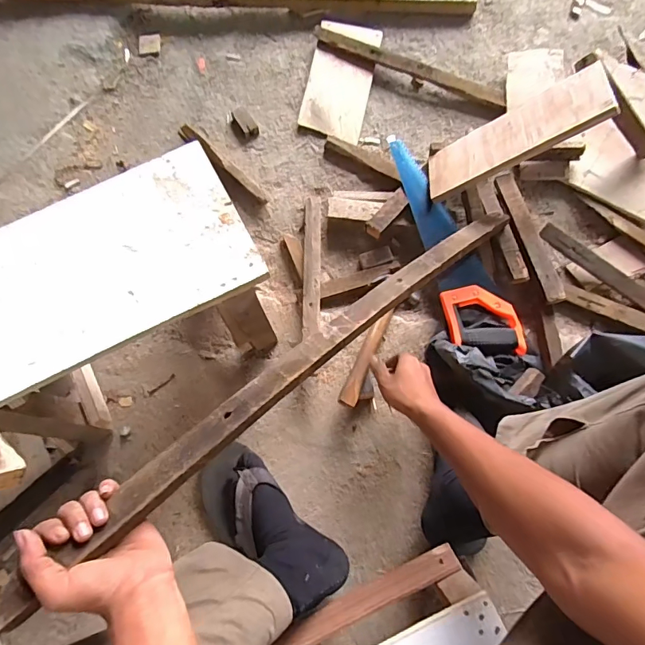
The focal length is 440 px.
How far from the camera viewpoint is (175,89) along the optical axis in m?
0.948

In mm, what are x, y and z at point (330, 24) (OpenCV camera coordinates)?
(18, -649, 967)

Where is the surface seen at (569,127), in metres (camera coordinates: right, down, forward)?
(0.362, -0.286, 0.650)

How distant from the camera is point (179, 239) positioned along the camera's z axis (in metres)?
0.554

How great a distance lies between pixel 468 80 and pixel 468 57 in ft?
0.304

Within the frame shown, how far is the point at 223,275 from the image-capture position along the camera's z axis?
0.536m

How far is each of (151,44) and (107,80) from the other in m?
0.128

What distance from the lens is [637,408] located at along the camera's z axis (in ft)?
1.415

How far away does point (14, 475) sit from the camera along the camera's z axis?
390 millimetres

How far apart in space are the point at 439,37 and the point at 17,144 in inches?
35.53

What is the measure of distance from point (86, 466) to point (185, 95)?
0.753 meters

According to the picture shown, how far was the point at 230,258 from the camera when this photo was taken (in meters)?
0.542

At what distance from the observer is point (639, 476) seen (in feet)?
1.238

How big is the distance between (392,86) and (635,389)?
0.764m

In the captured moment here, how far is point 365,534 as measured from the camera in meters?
0.691

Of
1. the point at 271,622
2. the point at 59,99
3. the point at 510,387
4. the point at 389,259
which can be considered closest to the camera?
the point at 271,622

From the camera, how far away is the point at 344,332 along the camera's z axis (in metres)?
0.535

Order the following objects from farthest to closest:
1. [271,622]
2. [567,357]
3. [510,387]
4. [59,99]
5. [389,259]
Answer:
1. [59,99]
2. [389,259]
3. [510,387]
4. [567,357]
5. [271,622]

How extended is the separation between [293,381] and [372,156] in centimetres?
56.3

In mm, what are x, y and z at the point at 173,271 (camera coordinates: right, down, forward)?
(-182, -62, 541)

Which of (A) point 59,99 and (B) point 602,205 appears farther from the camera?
(A) point 59,99

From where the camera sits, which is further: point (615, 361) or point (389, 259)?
point (389, 259)

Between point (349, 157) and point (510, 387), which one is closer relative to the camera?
point (510, 387)
